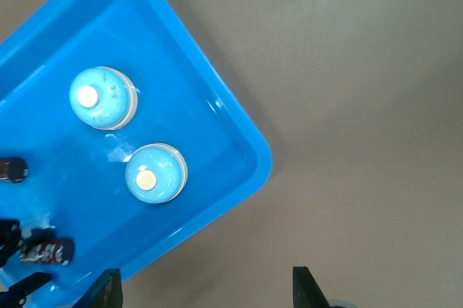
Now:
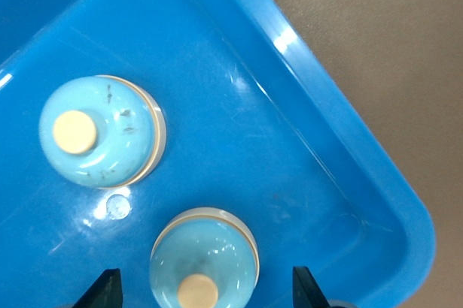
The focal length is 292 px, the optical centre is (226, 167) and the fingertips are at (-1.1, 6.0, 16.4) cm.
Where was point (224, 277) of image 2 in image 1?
[160, 173]
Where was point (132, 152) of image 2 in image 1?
[116, 108]
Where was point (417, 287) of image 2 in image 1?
[264, 182]
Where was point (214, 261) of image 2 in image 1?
[156, 165]
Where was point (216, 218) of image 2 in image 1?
[161, 147]
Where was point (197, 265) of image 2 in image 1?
[147, 166]
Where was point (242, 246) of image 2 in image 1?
[172, 160]
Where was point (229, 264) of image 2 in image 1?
[163, 167]
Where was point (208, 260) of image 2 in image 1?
[153, 164]
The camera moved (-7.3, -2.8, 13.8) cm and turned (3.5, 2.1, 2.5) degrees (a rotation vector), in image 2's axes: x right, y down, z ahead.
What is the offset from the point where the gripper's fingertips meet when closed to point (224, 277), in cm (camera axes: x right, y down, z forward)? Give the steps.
Match in image 1: (160, 173)
Lens distortion: small
Without the rotation = (160, 173) rotated by (-3.5, -2.1, -2.5) degrees = (149, 194)
Parallax in y = 194 - 277 = -83 px
Pixels from centre = 194 - 167 = 27 px
Depth = (focal length × move down - pixels from centre × move ahead) / parallax = (292 × (-2.8) - 27 × 13.8) / (-83) = (-817.6 - 372.6) / (-83) = -1190.2 / (-83) = 14.3 cm
Right of the camera = (x - centre x) × depth / focal length = (224 - 226) × 14.3 / 292 = -0.1 cm
Down from the camera = (y - centre y) × depth / focal length = (277 - 167) × 14.3 / 292 = 5.4 cm
Offset = (right, down, depth) - fingertips = (-0.1, 5.4, 14.3) - (-1.1, 6.0, 16.4) = (1.0, -0.6, -2.1) cm
Between the fingers? yes
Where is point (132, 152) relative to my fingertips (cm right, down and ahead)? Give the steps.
Match in image 1: (116, 108)
Lens distortion: small
Without the rotation = (116, 108) rotated by (-3.5, -2.1, -2.5) degrees = (103, 131)
Parallax in x = 103 - 132 = -29 px
Pixels from centre = 103 - 226 = -123 px
Depth = (focal length × move right - pixels from centre × move ahead) / parallax = (292 × (-7.3) - (-123) × 13.8) / (-29) = (-2131.6 - (-1697.4)) / (-29) = -434.2 / (-29) = 15.0 cm
Right of the camera = (x - centre x) × depth / focal length = (132 - 226) × 15.0 / 292 = -4.8 cm
Down from the camera = (y - centre y) × depth / focal length = (152 - 167) × 15.0 / 292 = -0.8 cm
Offset = (right, down, depth) - fingertips = (-4.8, -0.8, 15.0) - (-1.1, 6.0, 16.4) = (-3.7, -6.8, -1.4) cm
Between the fingers? no
